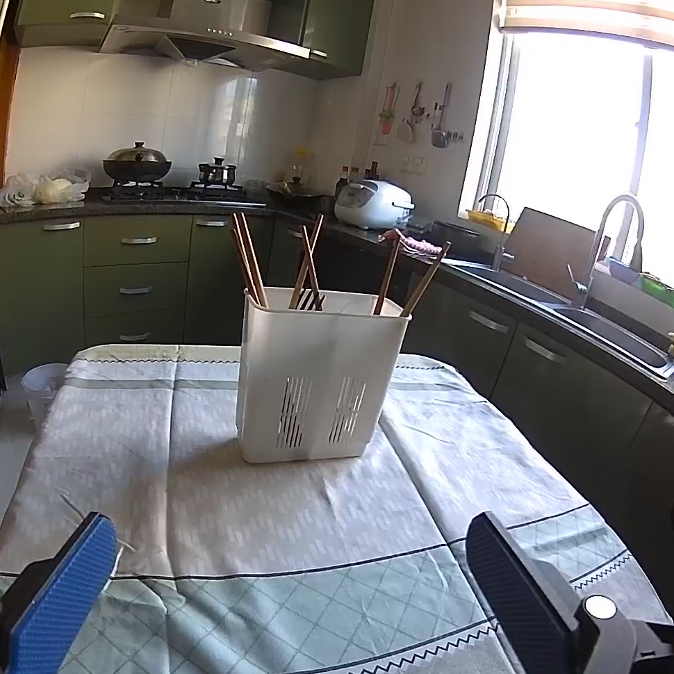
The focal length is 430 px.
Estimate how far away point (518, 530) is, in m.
0.370
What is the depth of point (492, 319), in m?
1.016
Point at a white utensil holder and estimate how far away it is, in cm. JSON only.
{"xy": [315, 372], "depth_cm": 36.8}
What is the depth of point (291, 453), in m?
0.413
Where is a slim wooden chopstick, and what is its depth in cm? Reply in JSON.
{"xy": [381, 300], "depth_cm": 40.6}
